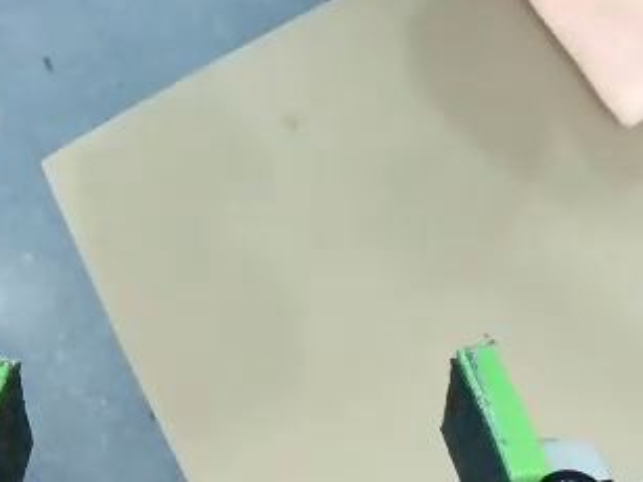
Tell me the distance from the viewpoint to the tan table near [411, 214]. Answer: about 74.9cm
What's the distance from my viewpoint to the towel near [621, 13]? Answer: about 71.2cm
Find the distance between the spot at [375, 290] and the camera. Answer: about 73.5cm
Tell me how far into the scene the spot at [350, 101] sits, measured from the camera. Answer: about 77.7cm
